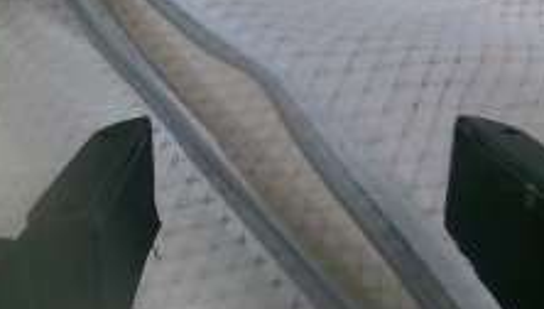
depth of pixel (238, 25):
0.166 metres
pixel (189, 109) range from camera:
0.166 metres
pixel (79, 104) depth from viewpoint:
0.163 metres
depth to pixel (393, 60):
0.162 metres
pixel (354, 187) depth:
0.142 metres
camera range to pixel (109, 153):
0.084 metres
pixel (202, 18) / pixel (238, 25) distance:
0.012 metres
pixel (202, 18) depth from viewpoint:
0.167 metres
